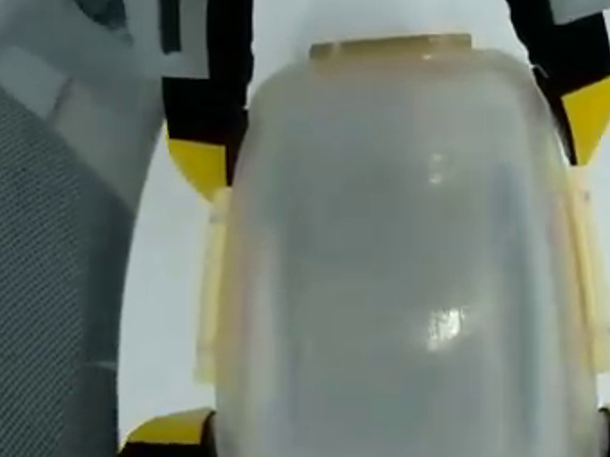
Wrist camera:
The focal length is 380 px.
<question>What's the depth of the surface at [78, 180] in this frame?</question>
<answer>About 0.22 metres.</answer>
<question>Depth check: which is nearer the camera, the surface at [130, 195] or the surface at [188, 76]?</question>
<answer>The nearer one is the surface at [188, 76].</answer>
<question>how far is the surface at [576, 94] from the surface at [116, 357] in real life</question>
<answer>Roughly 0.28 metres.</answer>
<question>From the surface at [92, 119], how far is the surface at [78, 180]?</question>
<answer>That's roughly 0.04 metres.</answer>
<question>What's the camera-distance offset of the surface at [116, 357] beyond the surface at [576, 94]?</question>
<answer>It's 0.13 metres deeper.</answer>
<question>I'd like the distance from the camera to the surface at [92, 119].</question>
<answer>That's 0.23 metres.</answer>
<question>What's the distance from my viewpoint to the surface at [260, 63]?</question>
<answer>The camera is 0.25 metres from the surface at [260, 63].</answer>
